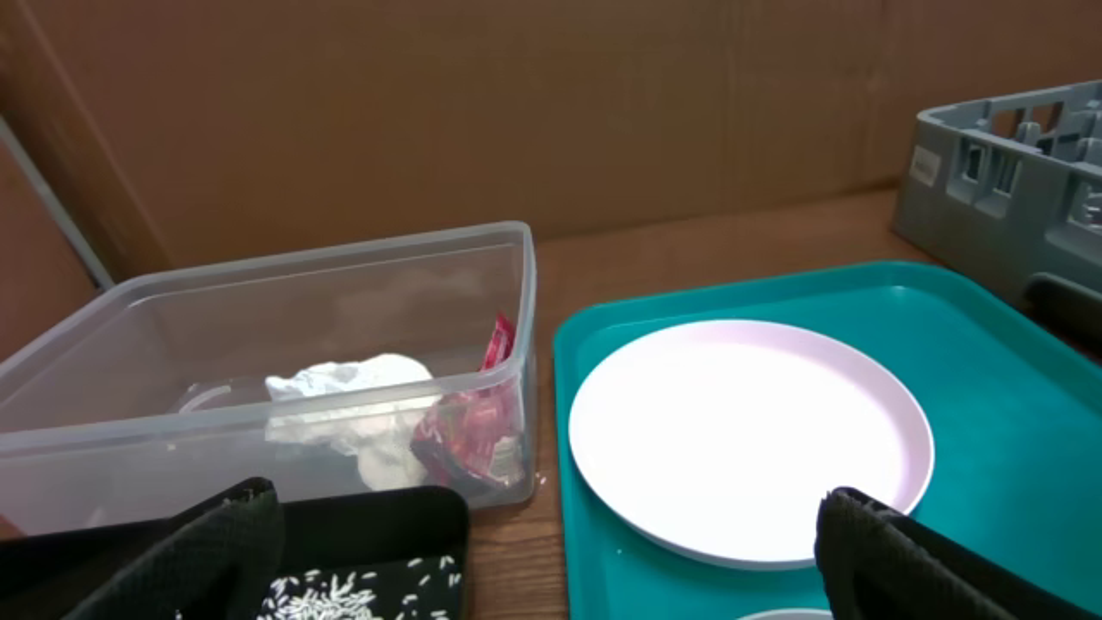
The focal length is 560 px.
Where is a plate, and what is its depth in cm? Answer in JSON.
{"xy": [741, 438], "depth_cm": 31.6}
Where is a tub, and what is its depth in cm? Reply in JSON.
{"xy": [104, 372], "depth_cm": 38.2}
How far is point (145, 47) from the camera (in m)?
0.542
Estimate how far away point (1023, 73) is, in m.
0.542
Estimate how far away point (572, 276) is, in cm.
53.4
